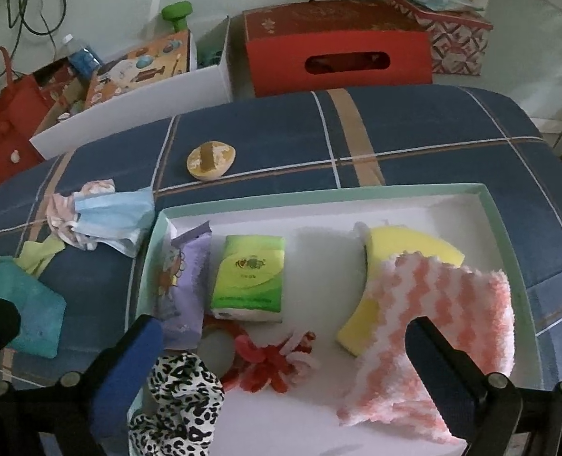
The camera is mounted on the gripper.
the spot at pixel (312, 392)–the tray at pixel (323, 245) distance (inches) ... 5
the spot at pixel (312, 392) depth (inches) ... 7
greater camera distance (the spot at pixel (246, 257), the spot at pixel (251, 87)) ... spot at pixel (251, 87)
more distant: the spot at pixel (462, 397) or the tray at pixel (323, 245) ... tray at pixel (323, 245)
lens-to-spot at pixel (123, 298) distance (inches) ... 9
